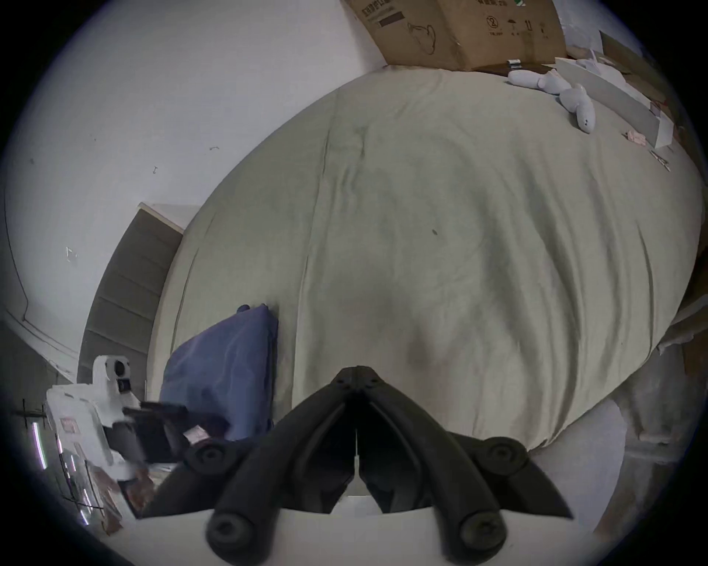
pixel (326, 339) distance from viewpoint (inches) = 7
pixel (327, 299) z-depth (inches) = 8
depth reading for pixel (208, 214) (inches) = 27
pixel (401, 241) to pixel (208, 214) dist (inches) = 33
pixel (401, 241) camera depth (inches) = 7
